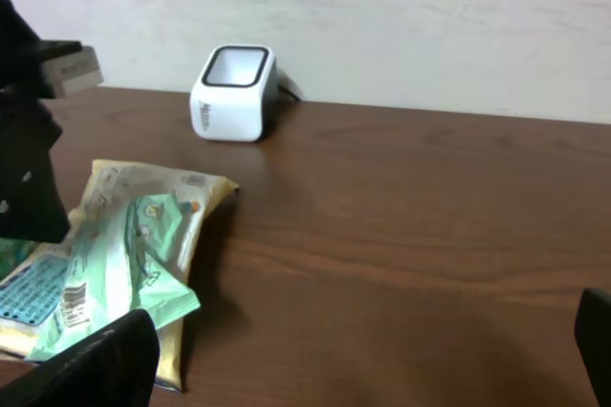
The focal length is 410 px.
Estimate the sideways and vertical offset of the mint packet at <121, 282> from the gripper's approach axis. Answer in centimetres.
left 14.6; down 8.8
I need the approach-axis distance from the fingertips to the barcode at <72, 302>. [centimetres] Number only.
11.8
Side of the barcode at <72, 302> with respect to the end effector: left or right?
left
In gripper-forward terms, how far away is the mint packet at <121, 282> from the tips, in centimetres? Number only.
13.4
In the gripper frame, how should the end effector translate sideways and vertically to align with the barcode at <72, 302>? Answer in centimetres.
left 16.7; down 9.1
